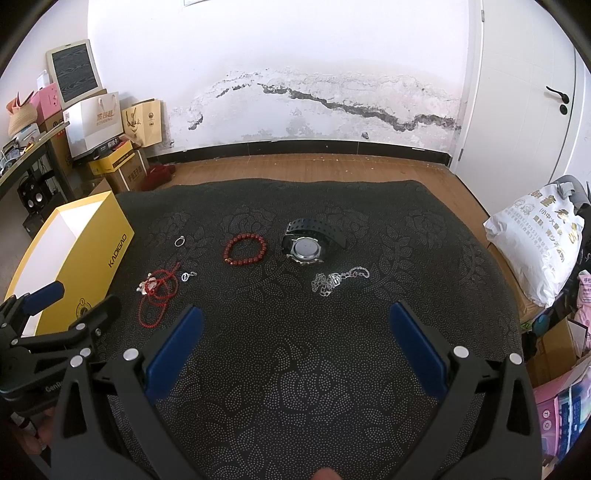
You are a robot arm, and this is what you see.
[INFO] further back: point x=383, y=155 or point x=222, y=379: Point x=383, y=155.
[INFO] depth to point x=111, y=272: 0.3 metres.
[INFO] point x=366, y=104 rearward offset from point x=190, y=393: 1.1 metres.
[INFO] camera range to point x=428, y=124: 1.3 metres.
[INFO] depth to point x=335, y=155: 1.5 metres.
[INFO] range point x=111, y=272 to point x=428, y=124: 1.9 metres.
